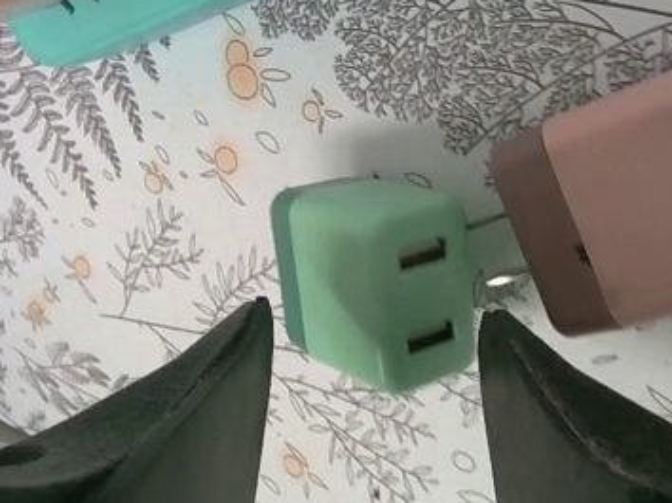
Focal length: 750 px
Query: Is the gripper going to be short of the green plug at pixel (376, 279) even after moving 0.019 m in the direction it points?
Result: no
